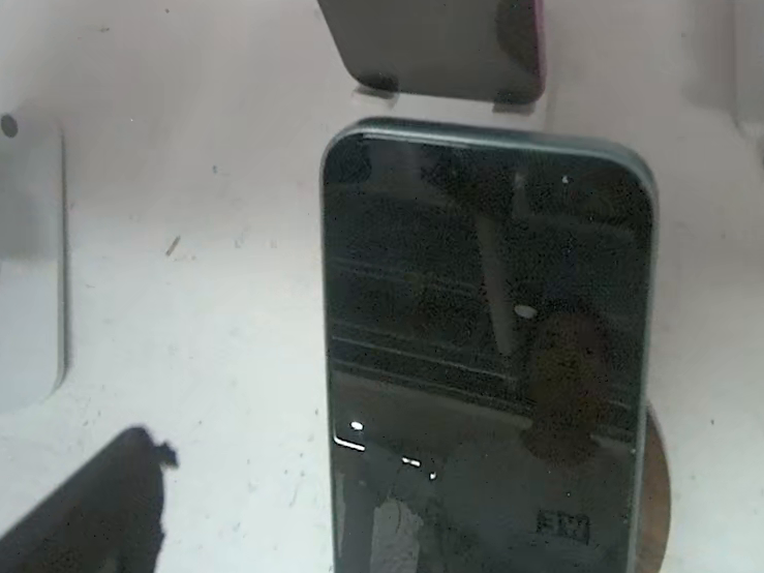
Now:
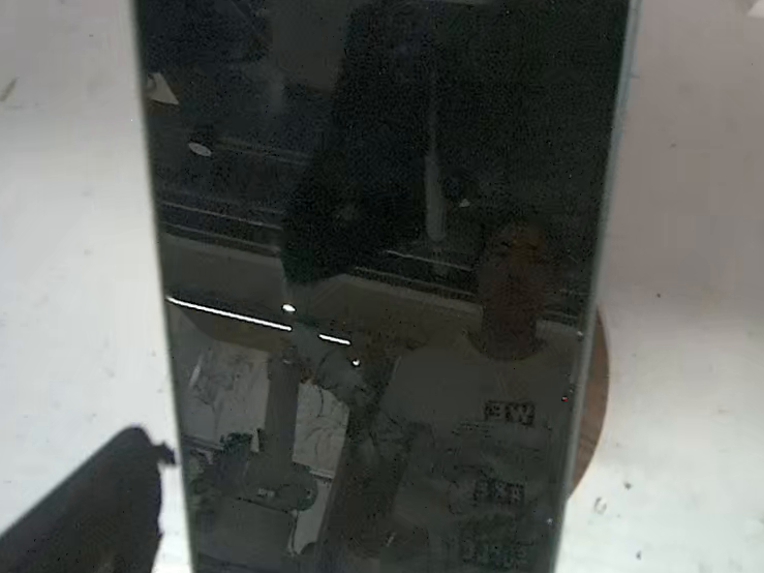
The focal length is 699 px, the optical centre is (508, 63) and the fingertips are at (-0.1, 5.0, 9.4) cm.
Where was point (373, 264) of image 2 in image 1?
[455, 383]
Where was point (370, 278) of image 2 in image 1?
[451, 397]
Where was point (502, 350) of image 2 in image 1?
[555, 451]
